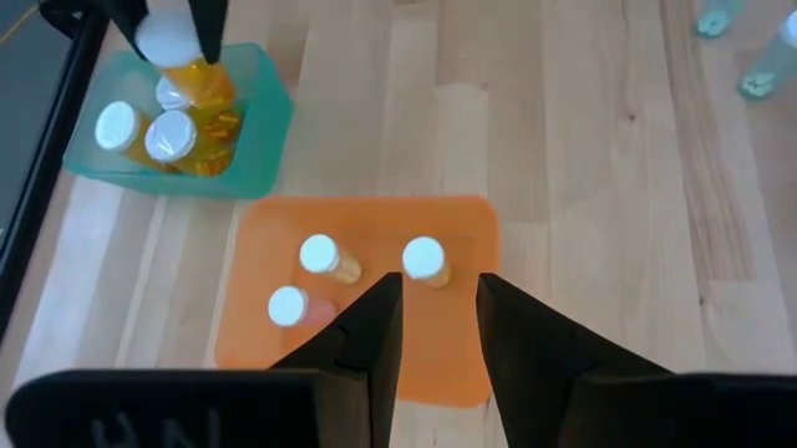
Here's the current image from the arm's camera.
Query: If you read the photo like a line of Hebrew text, does the white cap at <169, 138> come before or after the middle?
Result: after
Query: If the white cap at <169, 138> is nudged a bit to the left in the camera view, does the horizontal gap between it and the bottle at <325, 260> shrink?
Result: no
Query: If the gripper is at the image centre, which way, right or left, must it move in the image to get away from the teal bin at <128, 76>?
Result: right
Query: Measuring distance in pixels from the image's bottom edge, which of the white cap at <169, 138> or the bottle at <325, 260> is closer?
Result: the bottle
Query: To centre the teal bin at <128, 76> in the frame, would a left or right pan of the camera help?
Result: left
